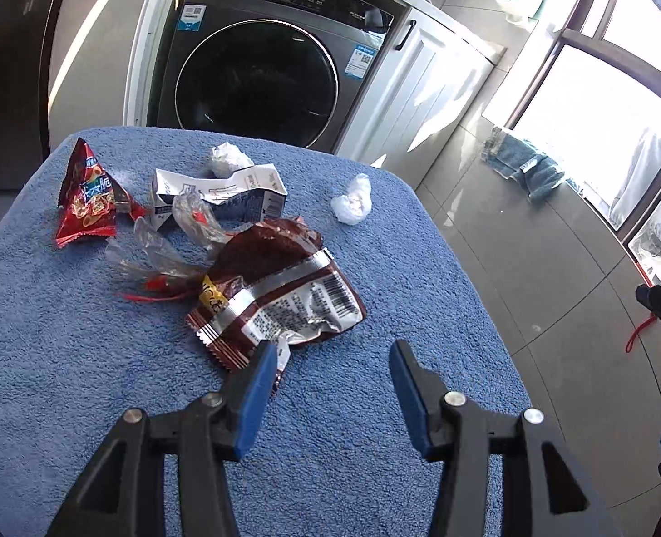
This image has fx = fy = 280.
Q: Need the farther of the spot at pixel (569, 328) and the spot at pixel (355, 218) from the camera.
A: the spot at pixel (569, 328)
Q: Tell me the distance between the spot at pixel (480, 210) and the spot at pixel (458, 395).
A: 91.2 cm
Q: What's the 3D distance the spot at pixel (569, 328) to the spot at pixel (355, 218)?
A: 65.9 cm
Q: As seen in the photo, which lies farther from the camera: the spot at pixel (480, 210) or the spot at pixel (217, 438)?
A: the spot at pixel (480, 210)
